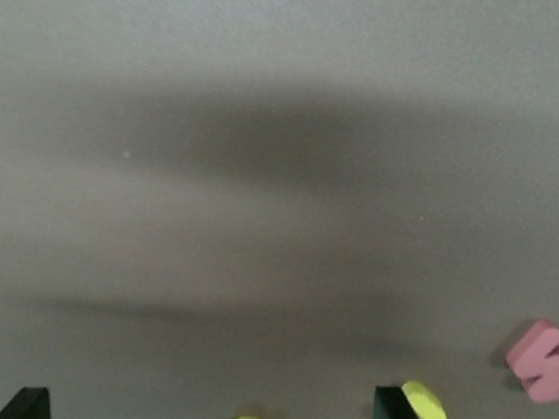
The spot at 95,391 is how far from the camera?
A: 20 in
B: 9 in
B
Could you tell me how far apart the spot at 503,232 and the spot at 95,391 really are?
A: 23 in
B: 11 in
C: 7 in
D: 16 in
C
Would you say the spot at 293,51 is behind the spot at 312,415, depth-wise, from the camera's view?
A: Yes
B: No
B
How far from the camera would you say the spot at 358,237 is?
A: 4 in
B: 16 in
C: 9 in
C
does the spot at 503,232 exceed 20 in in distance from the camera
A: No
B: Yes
A
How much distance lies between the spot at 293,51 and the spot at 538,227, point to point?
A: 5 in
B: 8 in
A
